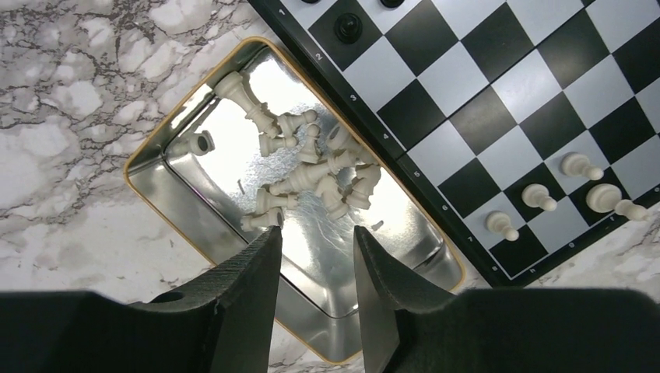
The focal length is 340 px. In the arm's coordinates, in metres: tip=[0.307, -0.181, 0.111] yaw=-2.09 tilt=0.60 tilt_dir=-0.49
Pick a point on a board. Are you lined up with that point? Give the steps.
Board: at (479, 85)
Where the gripper would land if it went straight down: (323, 184)
Offset right in the picture ≈ 0.095 m
Offset up in the picture ≈ 0.064 m
Picture right, in the arm's axes = (cos(yaw), sin(yaw)) = (cos(-2.09), sin(-2.09)) = (-0.496, -0.868)
Picture up, in the arm's axes = (-sin(yaw), cos(yaw)) = (0.868, -0.496)
Move = offset right * picture right + offset up * picture up = 0.095 * (-0.496, -0.868) + 0.064 * (0.868, -0.496) = (0.008, -0.114) m
New position = tip + move = (0.307, -0.181) + (0.008, -0.114) = (0.315, -0.295) m
Length of the move = sqrt(0.008^2 + (-0.114)^2) = 0.114 m
Lined up (within 0.02 m)? 0.114 >= 0.02, so no
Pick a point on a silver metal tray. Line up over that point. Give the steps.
Silver metal tray: at (195, 188)
Where the gripper would land if it went straight down: (323, 184)
Offset right in the picture ≈ -0.092 m
Offset up in the picture ≈ -0.005 m
Picture right, in the arm's axes = (cos(yaw), sin(yaw)) = (cos(-2.09), sin(-2.09)) = (-0.496, -0.868)
Picture up, in the arm's axes = (-sin(yaw), cos(yaw)) = (0.868, -0.496)
Move = offset right * picture right + offset up * picture up = -0.092 * (-0.496, -0.868) + (-0.005) * (0.868, -0.496) = (0.041, 0.082) m
New position = tip + move = (0.307, -0.181) + (0.041, 0.082) = (0.348, -0.099) m
Length of the move = sqrt(0.041^2 + 0.082^2) = 0.092 m
Lined up before moving (within 0.02 m)? 0.092 >= 0.02, so no
